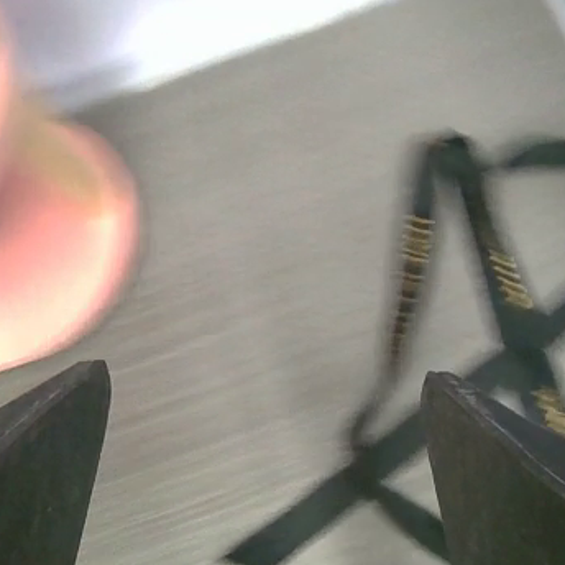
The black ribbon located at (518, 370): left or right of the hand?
right
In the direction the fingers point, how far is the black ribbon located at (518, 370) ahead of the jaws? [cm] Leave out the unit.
14.3
